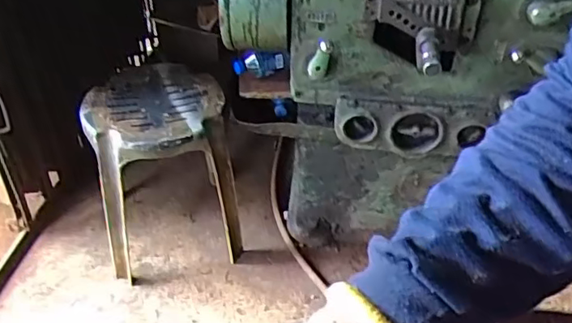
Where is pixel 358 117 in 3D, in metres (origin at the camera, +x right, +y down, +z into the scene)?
(0.151, -0.092, 1.185)

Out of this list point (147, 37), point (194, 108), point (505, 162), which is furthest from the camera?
point (147, 37)

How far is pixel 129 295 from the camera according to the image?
1.427 meters

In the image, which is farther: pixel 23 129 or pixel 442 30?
pixel 23 129

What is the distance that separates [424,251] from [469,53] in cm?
88.2

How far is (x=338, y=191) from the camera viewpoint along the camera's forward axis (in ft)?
4.903

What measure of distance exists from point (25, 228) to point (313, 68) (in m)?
0.959

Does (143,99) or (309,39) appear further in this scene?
(143,99)

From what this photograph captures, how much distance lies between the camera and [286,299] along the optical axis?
1.413 m

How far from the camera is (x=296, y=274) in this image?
146.7 cm

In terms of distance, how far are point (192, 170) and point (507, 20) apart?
3.217 feet

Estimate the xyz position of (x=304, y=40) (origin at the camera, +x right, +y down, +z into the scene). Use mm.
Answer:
(36, -237, 1119)

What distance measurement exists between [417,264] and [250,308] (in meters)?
1.174

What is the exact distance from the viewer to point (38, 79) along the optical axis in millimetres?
1485

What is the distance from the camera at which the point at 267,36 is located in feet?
3.608

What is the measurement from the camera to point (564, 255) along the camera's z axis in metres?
0.283

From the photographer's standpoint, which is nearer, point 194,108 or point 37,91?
point 194,108

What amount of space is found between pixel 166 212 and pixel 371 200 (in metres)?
0.578

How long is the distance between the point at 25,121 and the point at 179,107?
47.3 centimetres

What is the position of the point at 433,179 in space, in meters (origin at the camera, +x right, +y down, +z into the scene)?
(0.377, 0.047, 1.458)

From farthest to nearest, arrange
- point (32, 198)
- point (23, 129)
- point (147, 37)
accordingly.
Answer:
point (147, 37) → point (32, 198) → point (23, 129)

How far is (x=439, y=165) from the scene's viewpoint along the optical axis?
54.82 inches

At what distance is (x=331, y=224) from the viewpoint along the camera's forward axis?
1.544m
